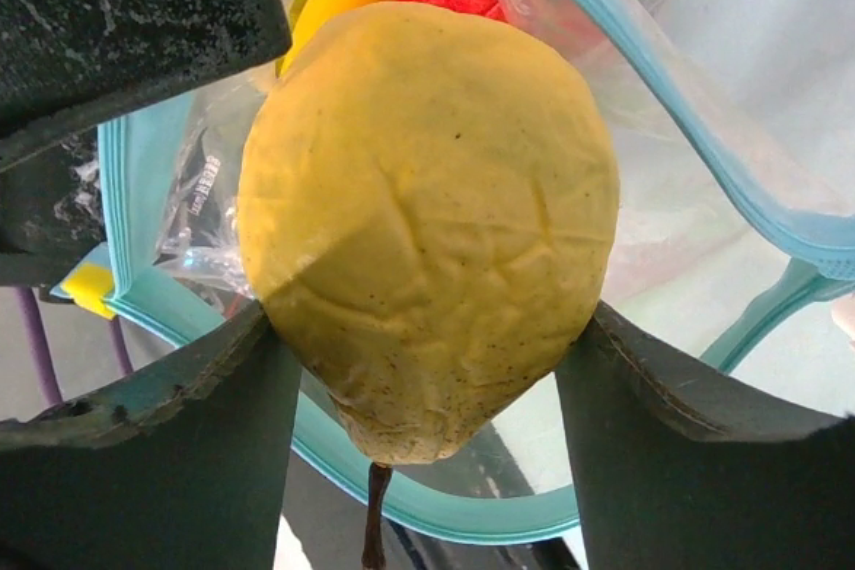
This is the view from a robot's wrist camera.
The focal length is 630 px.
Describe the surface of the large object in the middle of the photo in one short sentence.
It is wrinkled and dotted with small dark specks, mostly towards its narrow end.
How wide is the yellow lemon-like fruit at [428, 220], for grasping purposes? Reply in plain English.
Maybe 6.7 centimeters.
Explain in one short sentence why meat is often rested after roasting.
Resting lets the juices settle back through the meat, so less runs out when it is cut.
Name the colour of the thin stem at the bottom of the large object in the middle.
dark brown
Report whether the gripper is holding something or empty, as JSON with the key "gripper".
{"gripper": "holding something"}
